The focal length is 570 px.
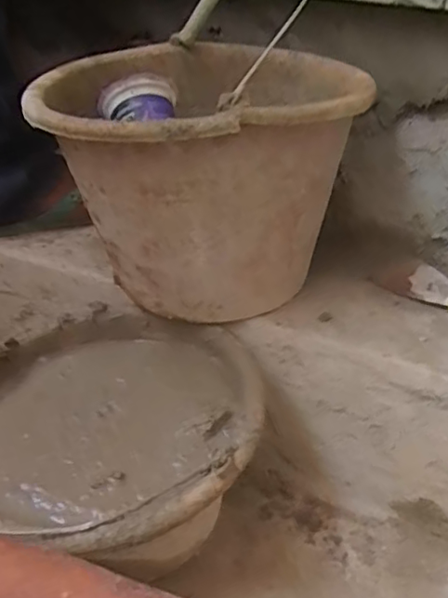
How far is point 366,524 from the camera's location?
0.547 metres

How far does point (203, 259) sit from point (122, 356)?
5.42 inches

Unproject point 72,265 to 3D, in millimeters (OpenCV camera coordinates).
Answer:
(-166, -36, 640)

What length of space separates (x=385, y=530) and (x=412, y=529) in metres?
0.025

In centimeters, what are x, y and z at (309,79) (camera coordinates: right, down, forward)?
(8.6, -21.7, 57.7)

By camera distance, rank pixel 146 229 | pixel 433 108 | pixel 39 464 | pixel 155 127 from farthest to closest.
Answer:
pixel 433 108
pixel 146 229
pixel 39 464
pixel 155 127

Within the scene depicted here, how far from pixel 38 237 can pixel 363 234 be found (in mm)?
383

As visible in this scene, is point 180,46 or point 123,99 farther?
point 180,46

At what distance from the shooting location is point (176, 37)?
596mm

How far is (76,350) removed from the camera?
56.9cm

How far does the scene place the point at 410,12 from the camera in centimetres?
50.0

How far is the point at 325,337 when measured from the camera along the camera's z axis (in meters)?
0.514

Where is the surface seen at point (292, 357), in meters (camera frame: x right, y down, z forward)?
(0.064, 0.055, 0.532)

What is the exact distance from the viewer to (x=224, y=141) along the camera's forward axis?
0.408 meters

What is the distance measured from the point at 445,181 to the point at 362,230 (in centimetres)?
12.0

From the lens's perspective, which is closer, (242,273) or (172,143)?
(172,143)

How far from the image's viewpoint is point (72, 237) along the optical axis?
2.309 feet

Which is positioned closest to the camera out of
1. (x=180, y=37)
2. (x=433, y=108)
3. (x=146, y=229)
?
(x=146, y=229)

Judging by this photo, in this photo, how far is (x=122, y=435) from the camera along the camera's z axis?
46.5cm

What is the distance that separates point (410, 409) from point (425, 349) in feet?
0.177

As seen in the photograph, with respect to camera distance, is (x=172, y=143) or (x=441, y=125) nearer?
(x=172, y=143)

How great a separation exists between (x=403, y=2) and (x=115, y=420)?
431 mm

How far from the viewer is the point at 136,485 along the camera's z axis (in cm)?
42.2
